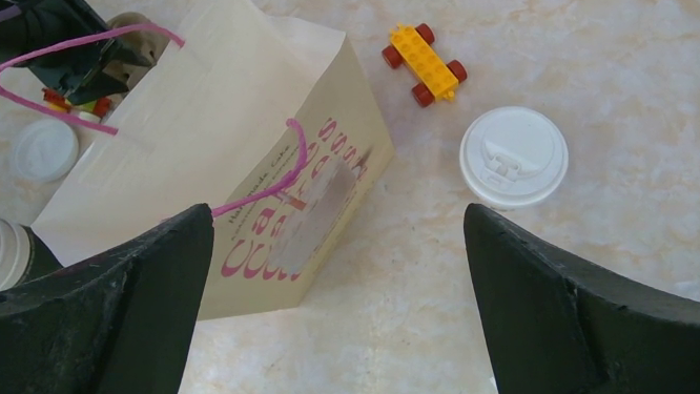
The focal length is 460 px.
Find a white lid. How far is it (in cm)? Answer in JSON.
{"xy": [515, 153], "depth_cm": 38.3}
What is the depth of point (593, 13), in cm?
52.7
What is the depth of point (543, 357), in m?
0.090
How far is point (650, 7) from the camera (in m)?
0.513
